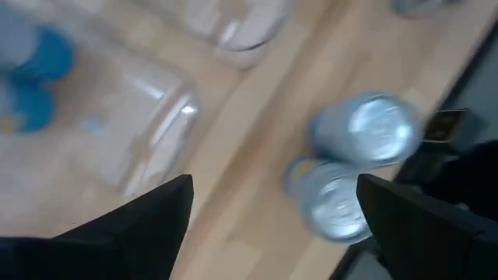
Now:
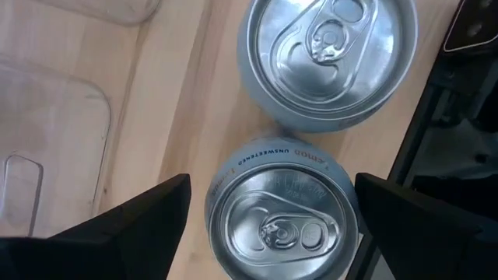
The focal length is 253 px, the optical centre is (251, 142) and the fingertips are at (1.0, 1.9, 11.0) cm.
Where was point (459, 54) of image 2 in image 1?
[430, 144]
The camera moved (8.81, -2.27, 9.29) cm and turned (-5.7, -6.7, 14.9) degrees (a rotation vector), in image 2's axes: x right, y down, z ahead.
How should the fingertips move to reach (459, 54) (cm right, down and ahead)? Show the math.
Same point in image 1: (430, 144)
Lens distortion: small, but the parallax is too slight for a reliable depth
Depth by eye ≈ 16.8 cm
Right of the camera ≈ 14.1 cm
Down from the camera ≈ -6.0 cm
From the fingertips = (right, down, depth) − fingertips = (14.1, -6.0, 16.8) − (1.0, 1.9, 11.0) = (13.1, -7.9, 5.8) cm
Between the fingers? no
